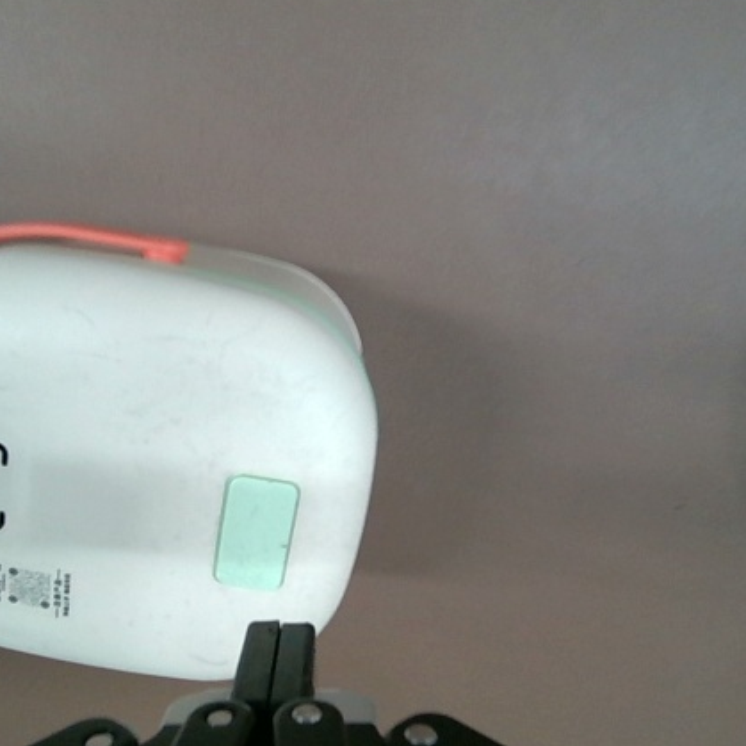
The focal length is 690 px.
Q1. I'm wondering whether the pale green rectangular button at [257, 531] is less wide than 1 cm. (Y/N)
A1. N

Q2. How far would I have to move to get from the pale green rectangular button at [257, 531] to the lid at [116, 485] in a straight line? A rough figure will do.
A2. 5 cm

